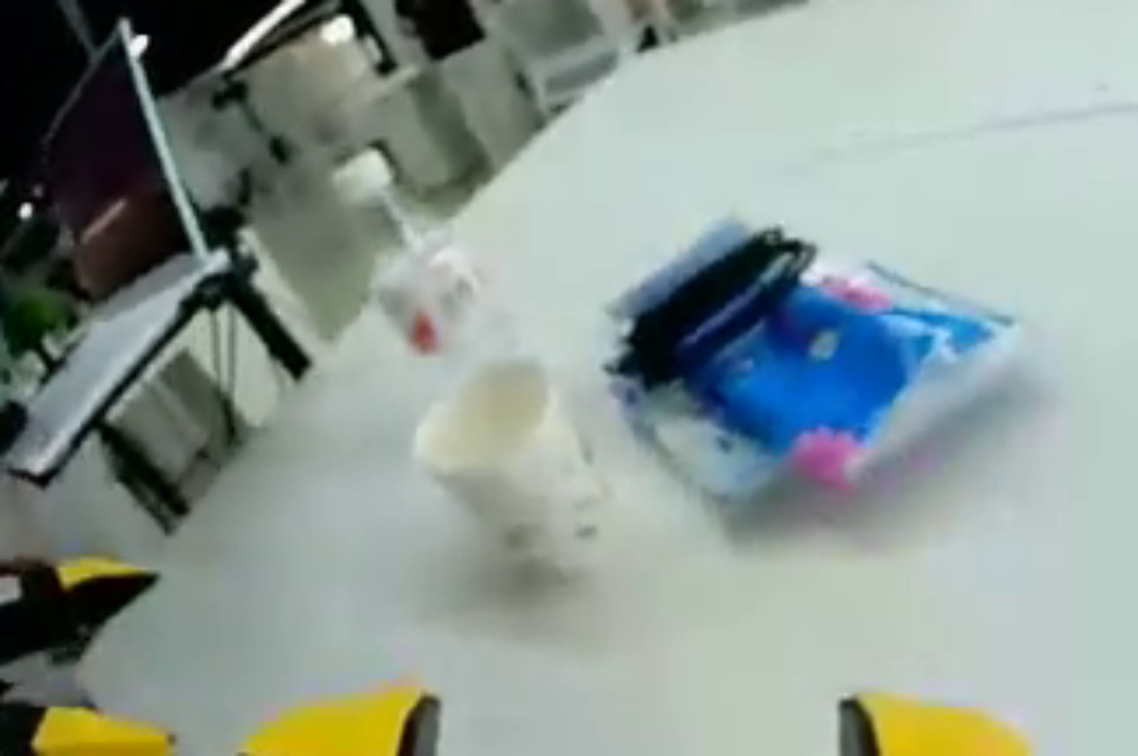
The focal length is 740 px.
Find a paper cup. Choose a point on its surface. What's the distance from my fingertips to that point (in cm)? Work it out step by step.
Where the fingertips would meet: pixel (687, 653), depth: about 12.8 cm
Paper cup: pixel (502, 418), depth: about 33.0 cm
Ahead = object depth - fingertip depth = 33.0 - 12.8 = 20.2 cm
Right of the fingertips: about -6.7 cm
Down from the fingertips: about -2.5 cm
Distance = sqrt(ahead^2 + right^2 + down^2) = sqrt(20.2^2 + (-6.7)^2 + (-2.5)^2) = 21.4 cm
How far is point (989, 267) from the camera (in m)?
0.356
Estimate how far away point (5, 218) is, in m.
3.787
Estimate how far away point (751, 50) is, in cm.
91.9
